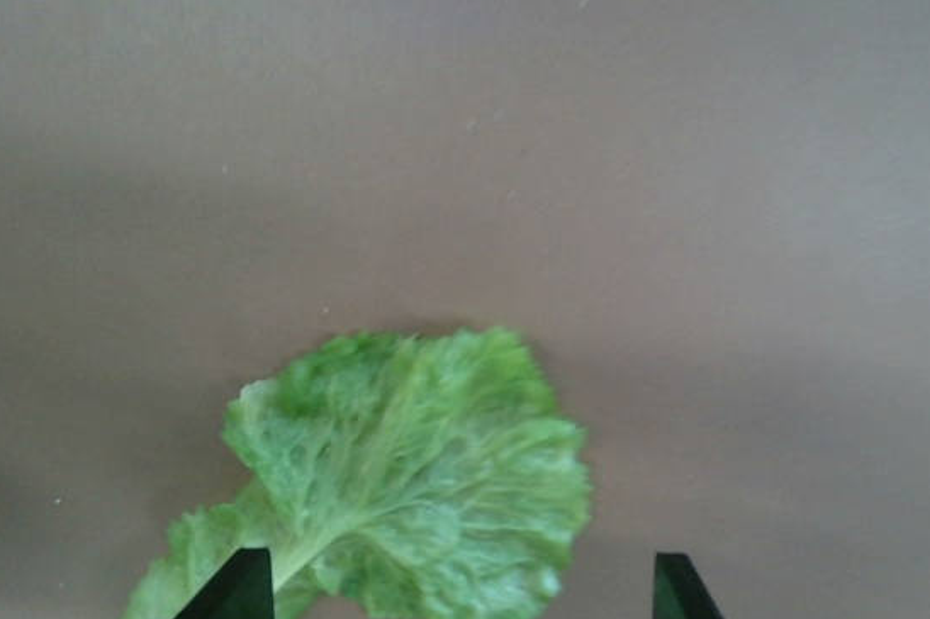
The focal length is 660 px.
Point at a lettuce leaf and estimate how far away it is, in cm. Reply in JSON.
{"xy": [418, 487], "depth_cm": 21.3}
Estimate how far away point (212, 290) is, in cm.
21.4
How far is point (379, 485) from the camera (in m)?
0.21
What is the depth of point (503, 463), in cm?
21.8
